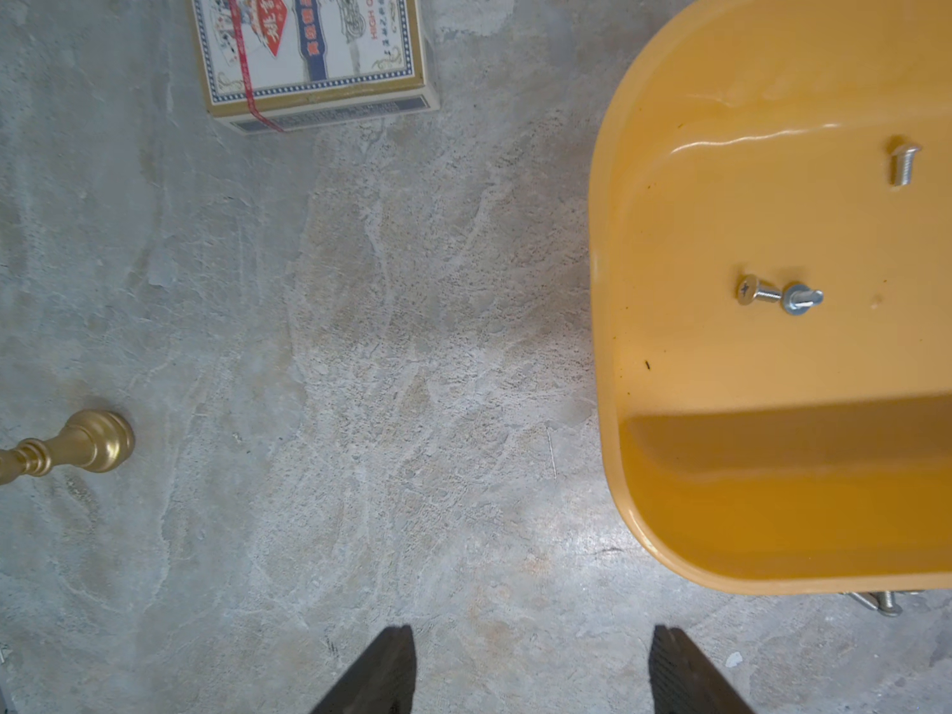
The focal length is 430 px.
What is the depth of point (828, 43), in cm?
12.5
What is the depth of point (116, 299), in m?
0.199
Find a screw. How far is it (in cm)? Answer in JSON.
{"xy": [909, 149], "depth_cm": 15.9}
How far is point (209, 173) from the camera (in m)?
0.186
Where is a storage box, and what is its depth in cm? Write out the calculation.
Location: (337, 61)
Edge pixels: (203, 68), (428, 45)
Size in pixels = sqrt((428 - 203)^2 + (68 - 45)^2) = 226 px
Actual size ≈ 8.6 cm
Depth = focal length * actual size / size in pixels = 430 * 8.6 / 226 = 16.4 cm
